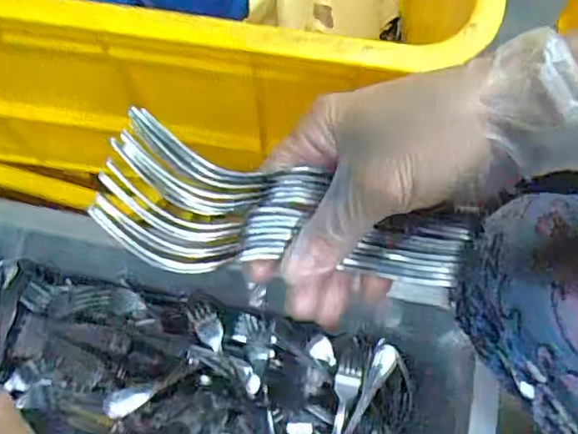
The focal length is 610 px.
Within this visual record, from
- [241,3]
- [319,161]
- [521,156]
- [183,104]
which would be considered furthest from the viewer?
[241,3]

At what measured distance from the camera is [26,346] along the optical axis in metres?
0.60

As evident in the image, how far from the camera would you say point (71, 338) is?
606 mm

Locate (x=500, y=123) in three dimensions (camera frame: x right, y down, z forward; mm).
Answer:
(84, -37, 241)

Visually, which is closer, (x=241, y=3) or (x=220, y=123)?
(x=220, y=123)

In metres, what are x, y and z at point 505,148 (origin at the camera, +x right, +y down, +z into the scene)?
(0.088, -0.028, 0.249)

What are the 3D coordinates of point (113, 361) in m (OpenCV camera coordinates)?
(-0.175, 0.145, 0.608)

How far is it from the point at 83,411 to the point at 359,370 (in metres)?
0.28

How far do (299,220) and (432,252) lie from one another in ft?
0.23

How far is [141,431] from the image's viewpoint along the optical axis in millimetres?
597

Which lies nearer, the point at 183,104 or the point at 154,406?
the point at 183,104

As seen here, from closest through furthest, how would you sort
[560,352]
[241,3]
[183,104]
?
[560,352] < [183,104] < [241,3]

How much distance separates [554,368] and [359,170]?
205 millimetres

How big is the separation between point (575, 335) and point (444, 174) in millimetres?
171

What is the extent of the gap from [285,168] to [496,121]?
9.6cm

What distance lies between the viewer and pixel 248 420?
61.5cm

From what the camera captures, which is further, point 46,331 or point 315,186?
point 46,331

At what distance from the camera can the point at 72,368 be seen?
604mm

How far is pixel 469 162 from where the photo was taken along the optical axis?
9.93 inches

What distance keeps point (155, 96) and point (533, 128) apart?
0.821 feet

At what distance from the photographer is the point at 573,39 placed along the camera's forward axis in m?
0.24

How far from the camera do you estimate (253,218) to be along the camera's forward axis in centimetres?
28.4

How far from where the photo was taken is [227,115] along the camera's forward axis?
0.41 meters
